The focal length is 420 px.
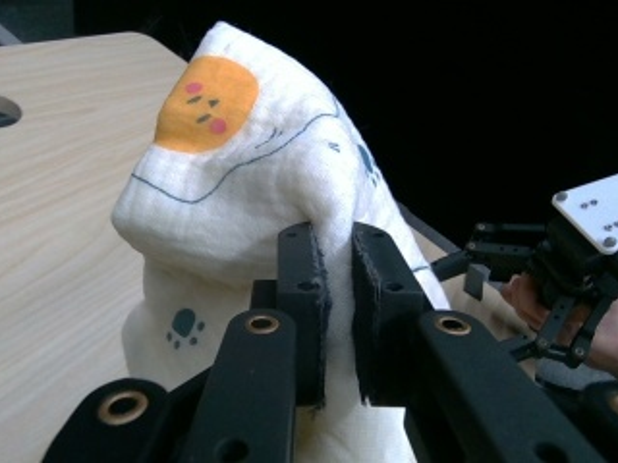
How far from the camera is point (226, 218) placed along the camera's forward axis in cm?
11.7

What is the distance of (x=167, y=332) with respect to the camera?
14.8 centimetres

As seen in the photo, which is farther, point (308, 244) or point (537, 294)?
point (537, 294)

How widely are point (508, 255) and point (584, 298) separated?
0.193 feet

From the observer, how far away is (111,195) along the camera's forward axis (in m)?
0.333

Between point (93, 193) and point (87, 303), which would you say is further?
point (93, 193)

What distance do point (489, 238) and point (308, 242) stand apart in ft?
0.986

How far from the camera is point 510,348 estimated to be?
298mm

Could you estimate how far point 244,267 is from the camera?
118 mm

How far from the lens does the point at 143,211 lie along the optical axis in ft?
0.399

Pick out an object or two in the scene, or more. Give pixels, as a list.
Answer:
- cloth (271, 184)

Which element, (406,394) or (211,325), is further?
(211,325)

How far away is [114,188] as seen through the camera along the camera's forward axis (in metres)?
0.340

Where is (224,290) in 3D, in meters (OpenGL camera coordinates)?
(-0.026, -0.018, -0.129)

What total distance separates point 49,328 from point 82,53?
1.116 ft

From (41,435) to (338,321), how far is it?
20.4 centimetres

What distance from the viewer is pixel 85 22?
1.391 metres

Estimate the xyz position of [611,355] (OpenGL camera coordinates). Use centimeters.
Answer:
(23.8, -9.8, -33.7)
